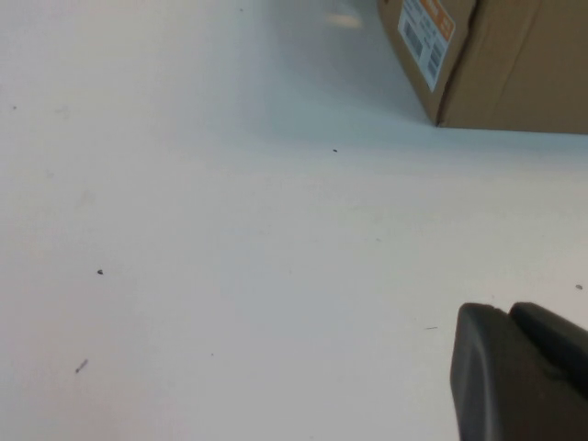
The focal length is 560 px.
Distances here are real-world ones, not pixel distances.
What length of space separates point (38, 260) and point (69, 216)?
0.032 m

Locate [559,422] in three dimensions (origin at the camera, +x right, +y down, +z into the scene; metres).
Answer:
(0.032, 0.022, 0.067)

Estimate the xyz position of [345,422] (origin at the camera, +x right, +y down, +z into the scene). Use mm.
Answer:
(22, 77, 228)

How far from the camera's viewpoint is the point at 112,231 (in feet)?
0.944

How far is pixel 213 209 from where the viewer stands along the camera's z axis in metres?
0.311

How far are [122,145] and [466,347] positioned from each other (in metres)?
0.286

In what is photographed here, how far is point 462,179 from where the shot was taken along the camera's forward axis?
1.191 ft

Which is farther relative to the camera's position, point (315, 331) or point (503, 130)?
point (503, 130)

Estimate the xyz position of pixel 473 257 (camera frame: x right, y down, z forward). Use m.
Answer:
(0.101, 0.014, 0.311)

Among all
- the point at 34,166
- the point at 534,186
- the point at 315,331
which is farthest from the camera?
the point at 534,186

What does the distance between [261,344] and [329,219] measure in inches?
3.77

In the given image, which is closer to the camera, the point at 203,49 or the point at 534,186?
the point at 534,186

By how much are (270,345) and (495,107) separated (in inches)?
9.74

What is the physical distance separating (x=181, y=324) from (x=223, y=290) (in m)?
0.028

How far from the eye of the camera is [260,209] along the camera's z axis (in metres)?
0.316

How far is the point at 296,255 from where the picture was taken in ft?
0.961

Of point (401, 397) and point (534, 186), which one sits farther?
point (534, 186)

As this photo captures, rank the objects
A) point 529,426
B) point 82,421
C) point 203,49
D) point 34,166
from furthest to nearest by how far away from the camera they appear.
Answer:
point 203,49, point 34,166, point 82,421, point 529,426

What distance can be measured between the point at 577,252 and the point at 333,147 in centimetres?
16.0

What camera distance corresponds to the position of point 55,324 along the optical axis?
0.243 metres

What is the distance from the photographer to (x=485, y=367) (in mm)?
83

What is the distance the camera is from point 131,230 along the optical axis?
29.0cm

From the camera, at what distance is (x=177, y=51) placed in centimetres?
43.5
